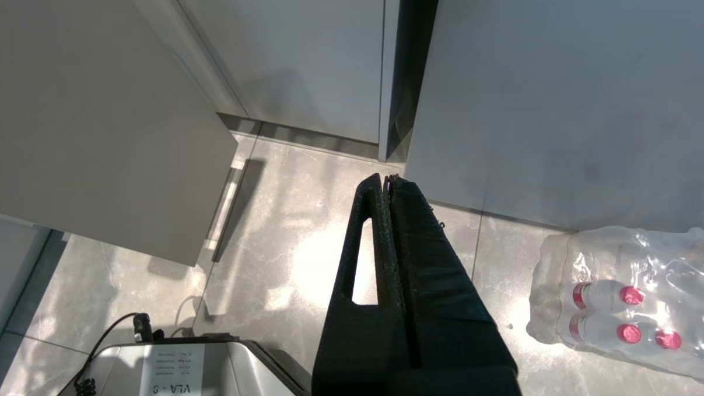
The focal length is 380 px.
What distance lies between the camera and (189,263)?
0.798 m

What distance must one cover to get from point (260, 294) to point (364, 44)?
0.551 m

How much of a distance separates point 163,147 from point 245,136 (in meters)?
0.302

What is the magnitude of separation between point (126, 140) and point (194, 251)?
33.0 cm

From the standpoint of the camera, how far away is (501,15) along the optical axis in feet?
1.113

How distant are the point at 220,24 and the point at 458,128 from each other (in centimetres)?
38.1

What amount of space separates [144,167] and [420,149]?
1.421 feet

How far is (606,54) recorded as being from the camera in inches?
13.90

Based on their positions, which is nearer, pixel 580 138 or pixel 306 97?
pixel 580 138

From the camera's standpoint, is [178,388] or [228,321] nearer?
[178,388]

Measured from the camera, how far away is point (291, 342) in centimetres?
78.1

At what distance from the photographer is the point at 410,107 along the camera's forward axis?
659mm

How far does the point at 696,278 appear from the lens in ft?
1.967

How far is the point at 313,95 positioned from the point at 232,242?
1.255ft

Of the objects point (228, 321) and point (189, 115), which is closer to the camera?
point (189, 115)

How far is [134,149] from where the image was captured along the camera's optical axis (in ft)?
1.820

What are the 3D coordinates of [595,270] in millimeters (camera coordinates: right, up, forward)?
(452, -136, 686)

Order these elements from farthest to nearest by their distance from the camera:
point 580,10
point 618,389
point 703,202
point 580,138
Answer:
point 618,389
point 703,202
point 580,138
point 580,10

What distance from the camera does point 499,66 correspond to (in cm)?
39.7

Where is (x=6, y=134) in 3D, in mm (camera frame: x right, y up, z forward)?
(-347, 64, 380)

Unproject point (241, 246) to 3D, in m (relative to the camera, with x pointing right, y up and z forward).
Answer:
(-0.246, -0.108, 0.840)

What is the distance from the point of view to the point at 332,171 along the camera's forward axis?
0.870 m

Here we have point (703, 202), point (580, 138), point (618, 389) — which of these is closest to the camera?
point (580, 138)
